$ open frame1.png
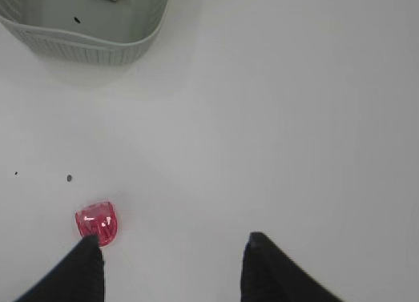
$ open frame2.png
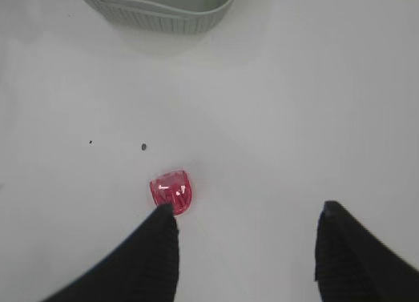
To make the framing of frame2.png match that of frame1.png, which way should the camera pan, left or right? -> right
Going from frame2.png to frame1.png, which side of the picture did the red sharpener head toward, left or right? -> left
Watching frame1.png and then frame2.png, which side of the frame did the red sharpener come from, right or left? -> left
